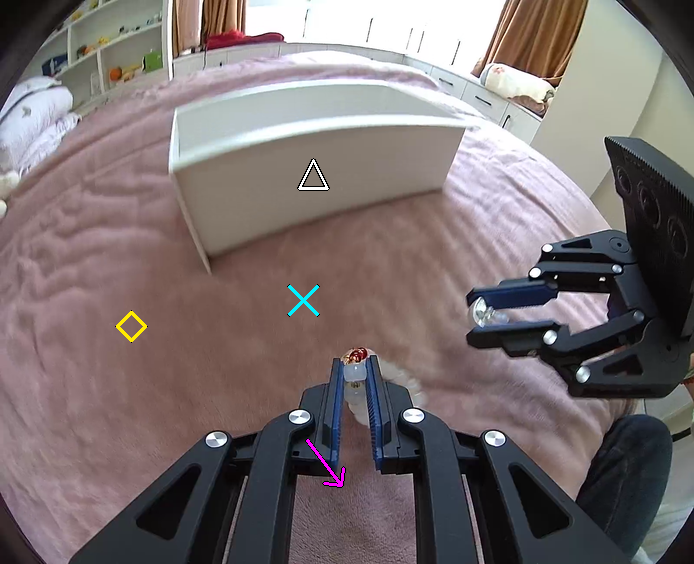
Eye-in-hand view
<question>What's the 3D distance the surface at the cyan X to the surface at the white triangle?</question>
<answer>Roughly 9.9 cm in a straight line.</answer>
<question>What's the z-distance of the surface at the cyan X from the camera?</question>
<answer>Looks like 18.7 cm.</answer>
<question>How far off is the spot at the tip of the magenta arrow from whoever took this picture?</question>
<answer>Approximately 12.0 cm.</answer>
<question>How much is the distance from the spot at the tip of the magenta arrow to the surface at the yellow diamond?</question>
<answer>They're about 18.9 cm apart.</answer>
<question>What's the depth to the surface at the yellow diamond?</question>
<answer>I'd say 15.6 cm.</answer>
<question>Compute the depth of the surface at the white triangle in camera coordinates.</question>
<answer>It's 19.0 cm away.</answer>
